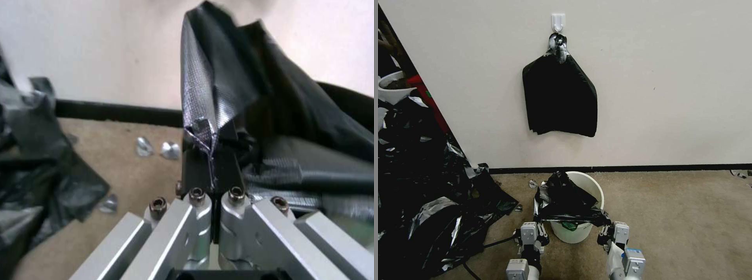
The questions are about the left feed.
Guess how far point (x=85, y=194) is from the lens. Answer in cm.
approx. 45 centimeters
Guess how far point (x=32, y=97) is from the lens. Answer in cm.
approx. 57 centimeters
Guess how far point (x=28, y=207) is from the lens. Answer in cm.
approx. 36 centimeters
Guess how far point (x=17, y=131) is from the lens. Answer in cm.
approx. 49 centimeters
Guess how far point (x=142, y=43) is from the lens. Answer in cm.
approx. 51 centimeters
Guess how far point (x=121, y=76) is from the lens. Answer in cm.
approx. 56 centimeters
